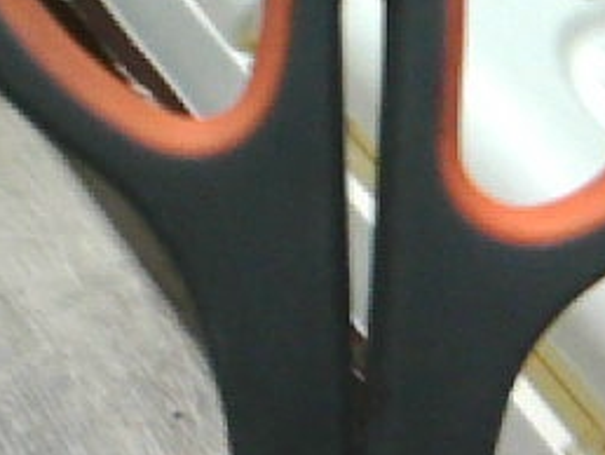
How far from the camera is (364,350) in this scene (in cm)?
11.4

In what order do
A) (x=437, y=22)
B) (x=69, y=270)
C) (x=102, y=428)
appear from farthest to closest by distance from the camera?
(x=69, y=270) → (x=102, y=428) → (x=437, y=22)

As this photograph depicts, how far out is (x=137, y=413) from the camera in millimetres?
341

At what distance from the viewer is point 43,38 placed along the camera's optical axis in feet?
0.352

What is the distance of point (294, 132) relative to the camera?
0.355 ft

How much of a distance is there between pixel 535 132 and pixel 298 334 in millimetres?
139

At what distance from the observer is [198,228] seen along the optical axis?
0.109 meters

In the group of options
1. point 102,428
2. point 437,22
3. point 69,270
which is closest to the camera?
point 437,22

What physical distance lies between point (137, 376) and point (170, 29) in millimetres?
108

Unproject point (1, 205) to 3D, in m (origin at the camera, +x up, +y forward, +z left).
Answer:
(0.007, 0.380, 0.098)

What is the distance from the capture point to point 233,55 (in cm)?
29.0

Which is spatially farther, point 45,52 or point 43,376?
point 43,376

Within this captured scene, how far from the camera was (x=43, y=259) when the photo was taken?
1.212ft

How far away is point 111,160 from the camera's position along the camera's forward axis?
0.109 metres

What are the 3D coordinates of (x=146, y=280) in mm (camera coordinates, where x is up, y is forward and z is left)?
(-17, 376, 51)

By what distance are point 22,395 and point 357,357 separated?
0.238 meters

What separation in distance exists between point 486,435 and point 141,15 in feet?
0.745

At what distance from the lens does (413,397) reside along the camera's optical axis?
111 mm

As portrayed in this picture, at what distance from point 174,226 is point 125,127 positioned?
1.0cm

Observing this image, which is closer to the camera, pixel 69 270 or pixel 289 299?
pixel 289 299

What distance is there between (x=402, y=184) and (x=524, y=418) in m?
0.143

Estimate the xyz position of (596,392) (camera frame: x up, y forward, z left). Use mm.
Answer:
(-33, 224, -58)

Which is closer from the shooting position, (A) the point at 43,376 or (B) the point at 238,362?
(B) the point at 238,362
